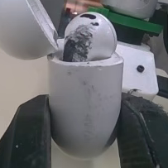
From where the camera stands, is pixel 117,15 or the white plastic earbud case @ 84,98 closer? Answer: white plastic earbud case @ 84,98
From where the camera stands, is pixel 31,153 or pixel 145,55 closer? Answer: pixel 31,153
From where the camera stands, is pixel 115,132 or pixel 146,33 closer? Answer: pixel 115,132
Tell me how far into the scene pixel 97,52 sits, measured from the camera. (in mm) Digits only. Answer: 81
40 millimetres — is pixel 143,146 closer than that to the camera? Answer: no
